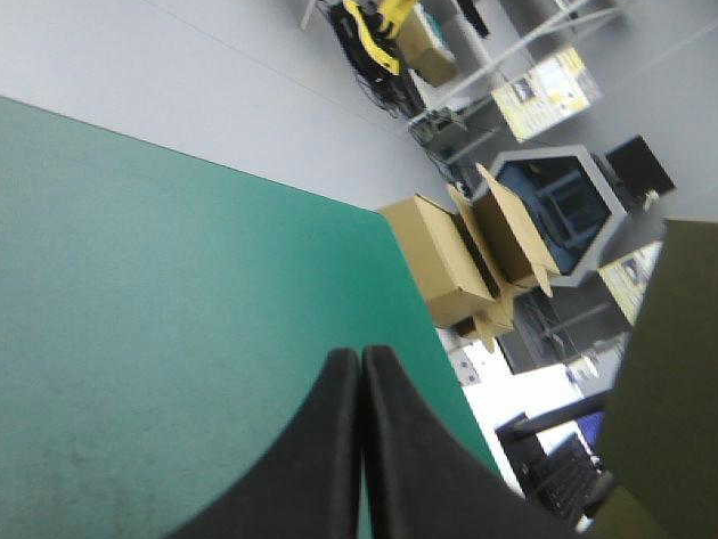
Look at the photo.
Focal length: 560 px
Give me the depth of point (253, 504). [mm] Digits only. 67
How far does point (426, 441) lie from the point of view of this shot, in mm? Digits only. 82
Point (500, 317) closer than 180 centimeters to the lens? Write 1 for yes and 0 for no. 1
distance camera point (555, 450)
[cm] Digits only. 109.0
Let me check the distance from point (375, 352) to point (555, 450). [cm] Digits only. 109.3
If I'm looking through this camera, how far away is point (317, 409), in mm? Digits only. 92
